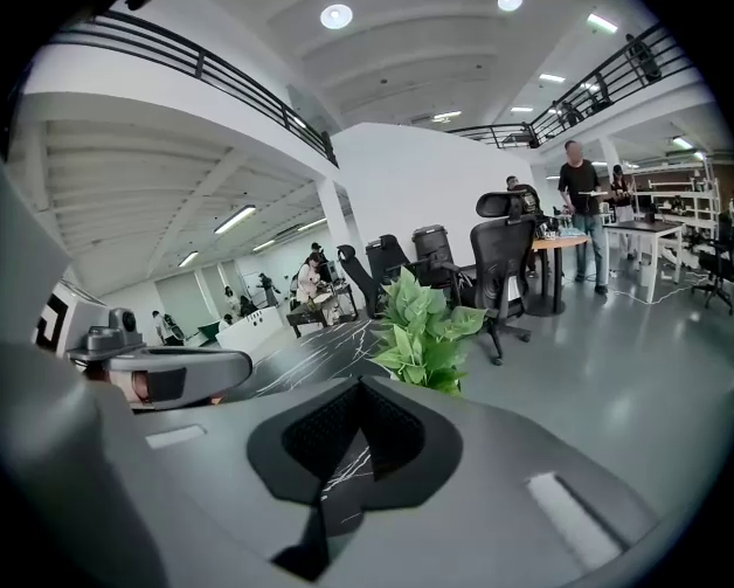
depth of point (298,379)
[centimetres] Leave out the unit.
53.7
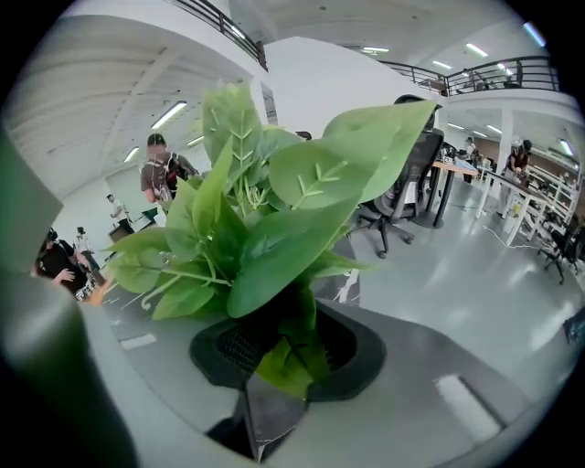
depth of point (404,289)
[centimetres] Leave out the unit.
80.2
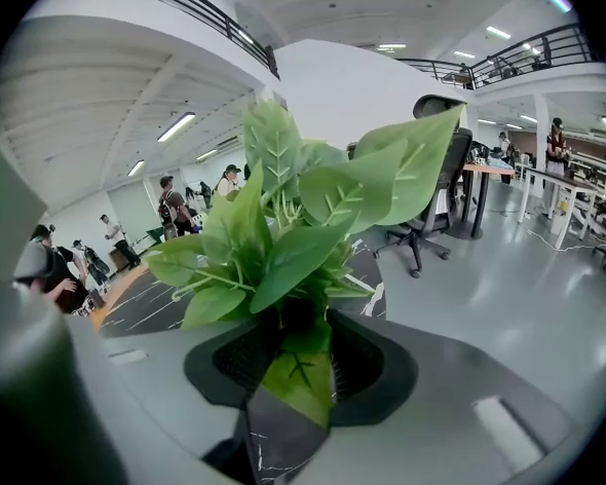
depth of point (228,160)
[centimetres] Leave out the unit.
446.1
